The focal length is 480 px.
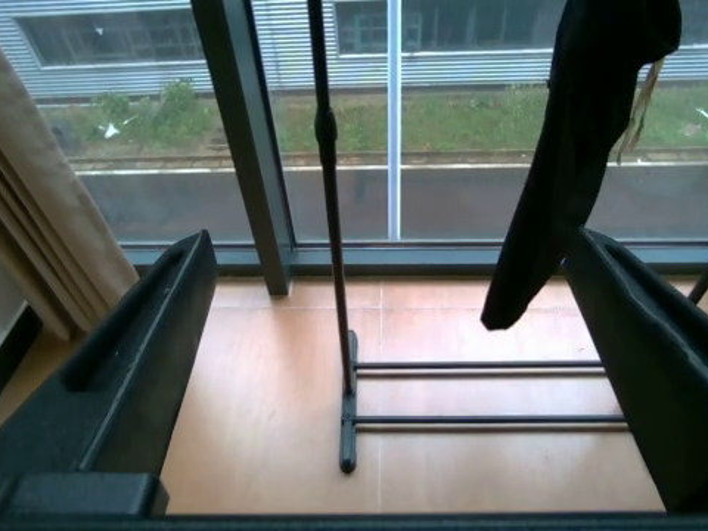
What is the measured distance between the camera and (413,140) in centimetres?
123.3

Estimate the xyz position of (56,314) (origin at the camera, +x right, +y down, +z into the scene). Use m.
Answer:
(-0.823, 0.137, 1.338)

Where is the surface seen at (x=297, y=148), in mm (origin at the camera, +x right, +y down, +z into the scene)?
(-148, -306, 1259)

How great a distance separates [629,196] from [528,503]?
34.61 inches

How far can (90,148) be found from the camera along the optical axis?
124.3 cm

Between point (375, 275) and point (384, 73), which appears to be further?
point (375, 275)

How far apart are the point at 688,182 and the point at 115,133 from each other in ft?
5.03

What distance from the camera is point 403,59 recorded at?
106.9 centimetres

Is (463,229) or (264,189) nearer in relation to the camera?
(264,189)

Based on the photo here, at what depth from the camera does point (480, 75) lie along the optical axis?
1087mm

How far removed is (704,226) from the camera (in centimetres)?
144.6

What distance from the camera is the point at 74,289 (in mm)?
1287

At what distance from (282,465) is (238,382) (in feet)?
0.81

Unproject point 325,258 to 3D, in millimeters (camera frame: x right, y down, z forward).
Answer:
(-86, -21, 1448)

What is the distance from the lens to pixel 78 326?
54.12 inches

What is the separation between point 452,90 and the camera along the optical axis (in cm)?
111.8

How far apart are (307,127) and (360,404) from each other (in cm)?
70.8

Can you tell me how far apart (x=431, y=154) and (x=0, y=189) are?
39.51 inches

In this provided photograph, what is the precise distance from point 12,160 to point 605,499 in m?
1.49

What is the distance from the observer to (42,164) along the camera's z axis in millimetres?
1052
